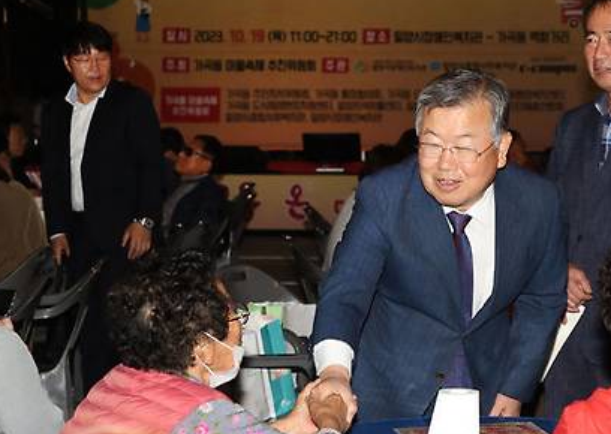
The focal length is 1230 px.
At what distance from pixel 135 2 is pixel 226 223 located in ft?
21.2

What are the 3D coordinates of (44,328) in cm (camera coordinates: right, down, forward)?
(-145, 62, 688)

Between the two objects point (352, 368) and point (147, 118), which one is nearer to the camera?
point (352, 368)

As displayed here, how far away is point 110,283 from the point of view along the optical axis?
554 centimetres

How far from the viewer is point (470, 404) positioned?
269cm

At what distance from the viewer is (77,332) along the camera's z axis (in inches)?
201

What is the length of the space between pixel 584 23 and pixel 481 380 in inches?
50.3

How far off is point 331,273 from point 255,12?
36.3 ft

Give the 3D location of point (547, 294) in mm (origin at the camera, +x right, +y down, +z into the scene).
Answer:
(635, 202, 3191)

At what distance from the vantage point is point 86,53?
17.6ft

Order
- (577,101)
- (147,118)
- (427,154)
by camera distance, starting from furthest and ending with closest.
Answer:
(577,101) > (147,118) > (427,154)

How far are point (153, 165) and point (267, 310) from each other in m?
1.19

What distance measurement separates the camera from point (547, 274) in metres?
3.18

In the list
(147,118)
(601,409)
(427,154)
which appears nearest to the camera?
(601,409)

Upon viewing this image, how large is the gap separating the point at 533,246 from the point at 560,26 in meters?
10.7

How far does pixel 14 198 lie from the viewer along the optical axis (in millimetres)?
6055

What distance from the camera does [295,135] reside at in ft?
46.5

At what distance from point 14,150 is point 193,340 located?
25.4 ft

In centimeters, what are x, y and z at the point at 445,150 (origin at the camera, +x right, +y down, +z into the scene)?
(33, -16, 284)

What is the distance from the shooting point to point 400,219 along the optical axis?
9.95 feet

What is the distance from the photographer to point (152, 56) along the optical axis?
13.6 metres

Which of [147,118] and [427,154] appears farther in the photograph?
[147,118]

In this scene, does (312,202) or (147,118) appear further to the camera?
(312,202)
